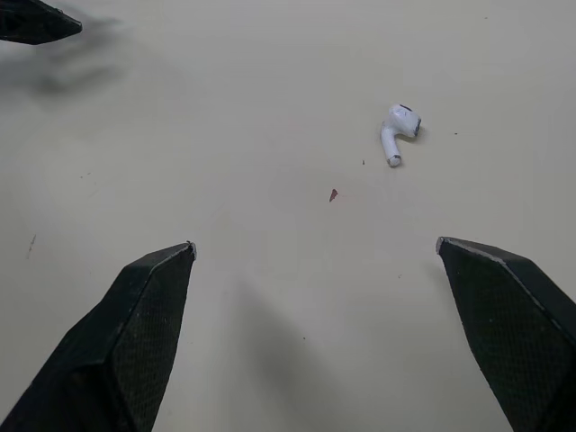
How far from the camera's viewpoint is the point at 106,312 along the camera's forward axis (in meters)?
0.064

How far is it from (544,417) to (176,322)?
7.7 cm

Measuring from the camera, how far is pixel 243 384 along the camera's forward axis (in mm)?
117

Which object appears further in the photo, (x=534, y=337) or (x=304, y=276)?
(x=304, y=276)

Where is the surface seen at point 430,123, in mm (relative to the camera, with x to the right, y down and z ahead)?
(70, -47, 173)

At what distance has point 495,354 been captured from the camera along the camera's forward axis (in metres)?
0.075

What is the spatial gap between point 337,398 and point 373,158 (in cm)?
10.6

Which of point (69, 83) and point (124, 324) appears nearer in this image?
point (124, 324)

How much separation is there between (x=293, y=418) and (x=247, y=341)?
0.099 ft

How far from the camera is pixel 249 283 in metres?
0.141

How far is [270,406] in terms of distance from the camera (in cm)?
11.3

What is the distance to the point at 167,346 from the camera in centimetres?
7.9

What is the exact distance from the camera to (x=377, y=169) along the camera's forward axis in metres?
0.165

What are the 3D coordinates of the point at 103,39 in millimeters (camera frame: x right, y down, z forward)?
(-147, -142, 277)

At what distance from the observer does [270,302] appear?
0.443ft

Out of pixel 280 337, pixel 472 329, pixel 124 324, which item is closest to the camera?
pixel 124 324

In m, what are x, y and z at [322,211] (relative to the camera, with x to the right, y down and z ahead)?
(0.015, -0.003, 0.157)

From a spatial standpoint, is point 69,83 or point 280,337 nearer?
point 280,337

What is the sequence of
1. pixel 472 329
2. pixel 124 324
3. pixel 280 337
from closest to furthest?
pixel 124 324 → pixel 472 329 → pixel 280 337

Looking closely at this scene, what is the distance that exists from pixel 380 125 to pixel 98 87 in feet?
0.648

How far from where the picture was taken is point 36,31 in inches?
8.85

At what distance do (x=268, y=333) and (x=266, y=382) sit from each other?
17 millimetres
